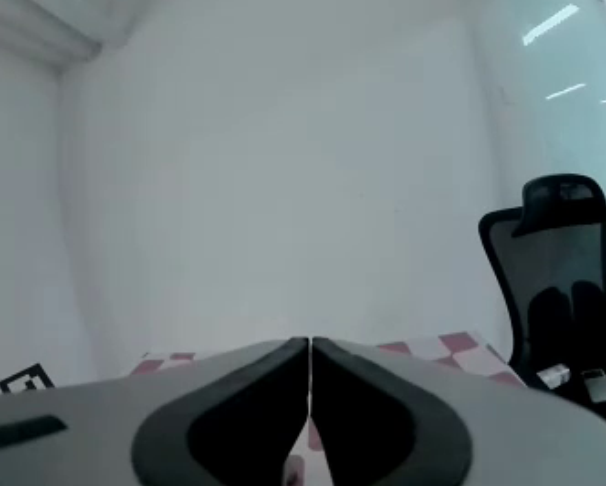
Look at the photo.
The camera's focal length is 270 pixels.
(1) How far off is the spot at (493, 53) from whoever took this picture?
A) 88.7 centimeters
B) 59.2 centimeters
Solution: A
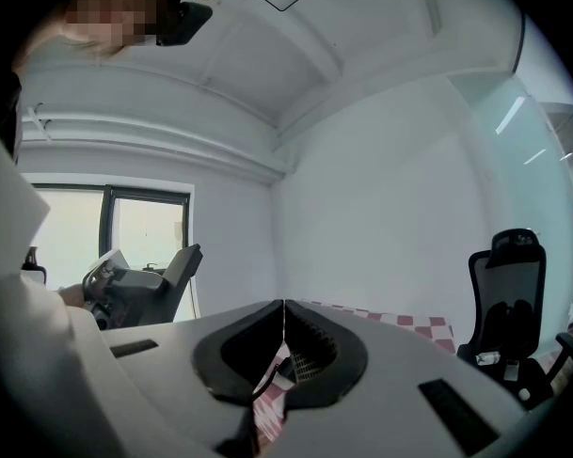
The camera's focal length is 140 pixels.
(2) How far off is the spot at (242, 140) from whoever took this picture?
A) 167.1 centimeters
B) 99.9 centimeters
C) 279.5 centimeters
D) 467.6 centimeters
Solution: A
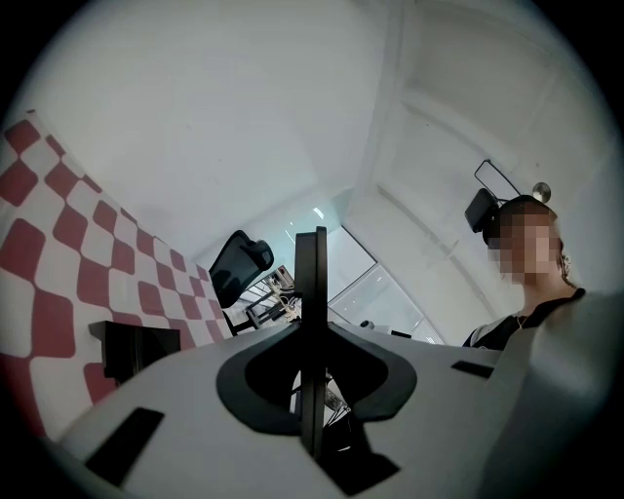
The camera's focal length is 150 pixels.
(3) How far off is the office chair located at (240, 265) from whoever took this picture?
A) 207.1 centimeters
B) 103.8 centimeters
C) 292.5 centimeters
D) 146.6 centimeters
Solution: B
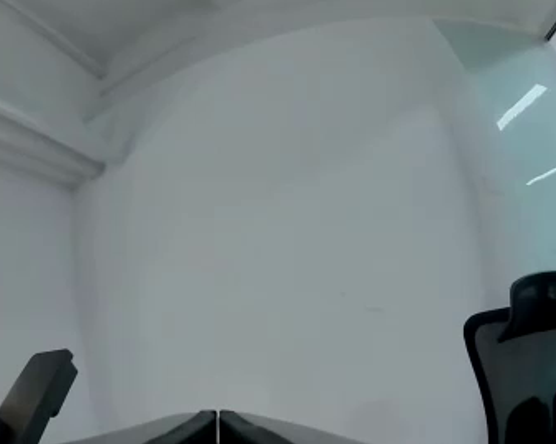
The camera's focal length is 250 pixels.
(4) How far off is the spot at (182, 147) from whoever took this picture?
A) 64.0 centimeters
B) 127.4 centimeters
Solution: B
